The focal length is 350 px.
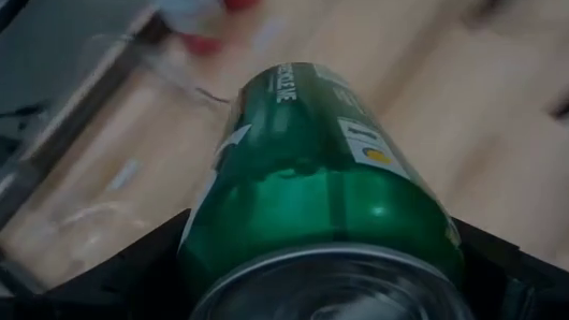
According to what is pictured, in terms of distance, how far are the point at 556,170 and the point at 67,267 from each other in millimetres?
582

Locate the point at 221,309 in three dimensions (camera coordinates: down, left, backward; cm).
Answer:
(2.9, 1.2, -6.6)

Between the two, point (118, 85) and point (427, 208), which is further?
point (118, 85)

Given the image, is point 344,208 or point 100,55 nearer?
point 344,208

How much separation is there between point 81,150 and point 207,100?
166 millimetres

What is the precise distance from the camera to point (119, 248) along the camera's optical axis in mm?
396

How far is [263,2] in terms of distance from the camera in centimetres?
43.4

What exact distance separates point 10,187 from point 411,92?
1.583 ft

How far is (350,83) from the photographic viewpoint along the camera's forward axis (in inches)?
16.68

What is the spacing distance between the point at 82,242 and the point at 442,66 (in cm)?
47.9

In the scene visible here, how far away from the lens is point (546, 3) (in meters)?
0.439

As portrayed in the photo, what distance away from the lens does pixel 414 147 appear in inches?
16.36

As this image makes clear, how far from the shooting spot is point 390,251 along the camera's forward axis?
61mm

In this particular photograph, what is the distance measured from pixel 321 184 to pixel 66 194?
1.415 feet

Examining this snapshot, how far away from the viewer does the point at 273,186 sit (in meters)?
0.067

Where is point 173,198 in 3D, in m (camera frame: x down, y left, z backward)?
(0.045, 0.131, -0.403)

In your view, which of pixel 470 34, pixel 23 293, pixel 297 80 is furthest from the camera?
pixel 470 34

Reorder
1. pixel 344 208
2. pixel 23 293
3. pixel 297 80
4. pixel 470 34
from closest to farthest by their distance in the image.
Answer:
pixel 344 208, pixel 297 80, pixel 23 293, pixel 470 34

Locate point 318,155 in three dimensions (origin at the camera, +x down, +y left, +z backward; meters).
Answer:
(-0.001, -0.007, -0.073)

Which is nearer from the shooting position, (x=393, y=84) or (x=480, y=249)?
(x=480, y=249)

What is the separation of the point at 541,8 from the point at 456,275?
0.505 m

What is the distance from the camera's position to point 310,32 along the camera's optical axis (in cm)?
43.0

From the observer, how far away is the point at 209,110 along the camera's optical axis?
417 millimetres
